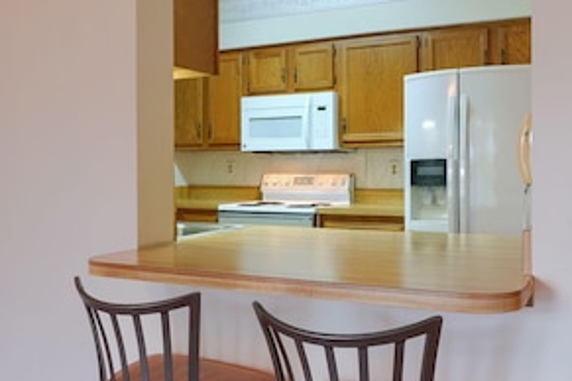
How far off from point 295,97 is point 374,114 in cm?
60

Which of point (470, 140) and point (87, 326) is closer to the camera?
point (87, 326)

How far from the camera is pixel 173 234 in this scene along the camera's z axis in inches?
81.5

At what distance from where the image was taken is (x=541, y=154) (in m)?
1.32

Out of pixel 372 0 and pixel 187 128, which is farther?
pixel 187 128

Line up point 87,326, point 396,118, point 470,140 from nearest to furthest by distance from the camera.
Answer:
point 87,326 → point 470,140 → point 396,118

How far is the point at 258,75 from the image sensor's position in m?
4.49

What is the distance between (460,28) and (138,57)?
2.51 meters

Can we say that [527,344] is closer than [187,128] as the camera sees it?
Yes

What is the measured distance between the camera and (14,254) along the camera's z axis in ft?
7.31

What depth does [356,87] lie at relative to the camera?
4074mm

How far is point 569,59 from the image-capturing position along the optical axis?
1.28 metres

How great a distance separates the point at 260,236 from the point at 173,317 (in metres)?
0.40

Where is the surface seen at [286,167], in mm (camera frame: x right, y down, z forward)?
(15, -187, 4717)

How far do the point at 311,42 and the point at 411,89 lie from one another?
1083 millimetres

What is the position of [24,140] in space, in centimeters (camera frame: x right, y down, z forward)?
(-92, -18, 217)

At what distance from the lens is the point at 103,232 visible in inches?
78.5

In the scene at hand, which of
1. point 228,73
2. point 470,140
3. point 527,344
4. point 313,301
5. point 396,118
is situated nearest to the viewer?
point 527,344

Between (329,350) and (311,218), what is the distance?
2954mm

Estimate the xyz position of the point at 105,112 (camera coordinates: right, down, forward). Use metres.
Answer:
(-0.58, -0.26, 1.96)

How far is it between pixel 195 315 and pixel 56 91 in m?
1.14

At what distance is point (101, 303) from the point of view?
142 centimetres

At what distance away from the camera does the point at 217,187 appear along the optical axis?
16.7ft
